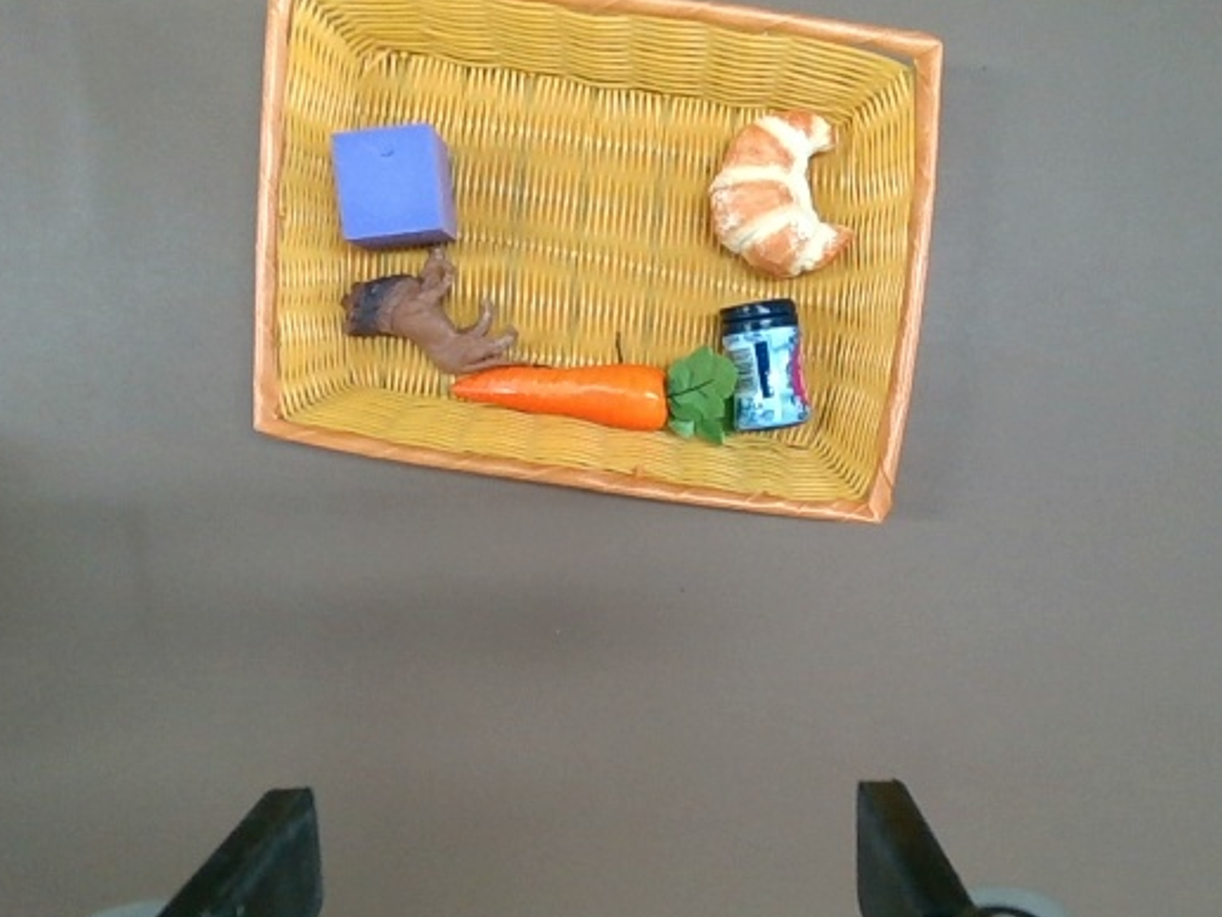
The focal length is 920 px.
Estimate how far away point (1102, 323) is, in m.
0.602
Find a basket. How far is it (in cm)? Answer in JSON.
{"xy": [586, 105], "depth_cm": 59.4}
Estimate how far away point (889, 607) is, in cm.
62.4
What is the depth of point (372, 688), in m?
0.635
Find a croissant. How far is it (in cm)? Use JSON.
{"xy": [766, 216], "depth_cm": 55.5}
